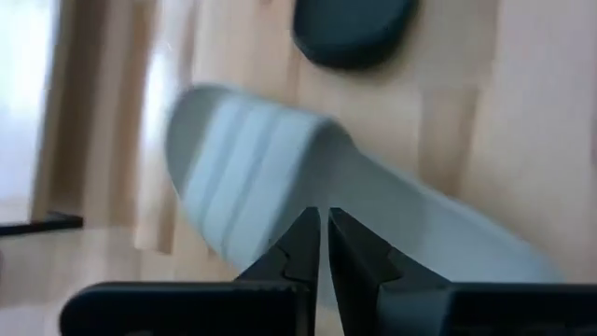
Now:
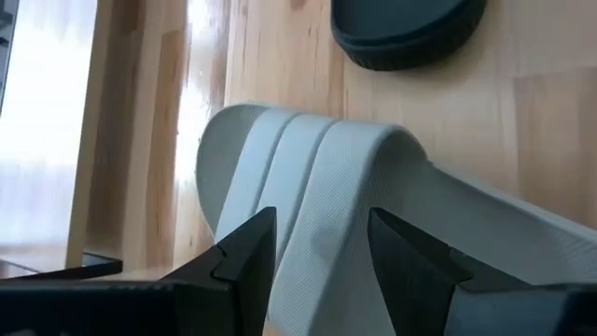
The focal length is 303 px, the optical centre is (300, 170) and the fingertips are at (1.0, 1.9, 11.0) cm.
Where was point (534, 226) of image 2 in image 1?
[422, 199]
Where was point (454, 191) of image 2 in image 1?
[371, 171]
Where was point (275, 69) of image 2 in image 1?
[241, 55]
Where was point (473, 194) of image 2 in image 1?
[384, 174]
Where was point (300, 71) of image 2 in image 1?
[263, 59]
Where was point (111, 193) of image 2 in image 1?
[72, 154]
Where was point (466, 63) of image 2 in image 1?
[394, 70]
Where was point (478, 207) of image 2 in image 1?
[387, 184]
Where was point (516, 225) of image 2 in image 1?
[411, 198]
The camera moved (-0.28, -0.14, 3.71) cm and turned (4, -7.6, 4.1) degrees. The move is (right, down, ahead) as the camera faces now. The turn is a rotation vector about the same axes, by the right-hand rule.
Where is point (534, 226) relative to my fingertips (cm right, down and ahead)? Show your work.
In image 1: (422, 199)
Lens distortion: small
Corrected for the turn = (422, 199) rotated by (-4, 7.6, -4.1) degrees = (476, 212)
Parallax in x = 476 - 534 = -58 px
Pixels from centre = 476 - 300 = 176 px
Depth = (focal length * move right - pixels from centre * move ahead) / parallax = (303 * (-0.28) - 176 * 3.71) / (-58) = (-84.84 - 652.96) / (-58) = -737.8 / (-58) = 12.7 cm
Right of the camera = (x - centre x) * depth / focal length = (534 - 300) * 12.7 / 303 = 9.8 cm
Down from the camera = (y - centre y) * depth / focal length = (226 - 170) * 12.7 / 303 = 2.3 cm
Offset = (right, down, depth) - fingertips = (9.8, 2.3, 12.7) - (1.0, 1.9, 11.0) = (8.8, 0.4, 1.7) cm
Would the fingertips close on that exact spot? no
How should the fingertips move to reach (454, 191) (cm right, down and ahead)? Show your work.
In image 1: (371, 171)
Lens distortion: small
Corrected for the turn = (371, 171) rotated by (-4, 7.6, -4.1) degrees = (416, 186)
Parallax in x = 416 - 454 = -38 px
Pixels from centre = 416 - 300 = 116 px
Depth = (focal length * move right - pixels from centre * move ahead) / parallax = (303 * (-0.28) - 116 * 3.71) / (-38) = (-84.84 - 430.36) / (-38) = -515.2 / (-38) = 13.6 cm
Right of the camera = (x - centre x) * depth / focal length = (454 - 300) * 13.6 / 303 = 6.9 cm
Down from the camera = (y - centre y) * depth / focal length = (191 - 170) * 13.6 / 303 = 0.9 cm
Offset = (right, down, depth) - fingertips = (6.9, 0.9, 13.6) - (1.0, 1.9, 11.0) = (5.9, -1.0, 2.6) cm
Would the fingertips close on that exact spot? no
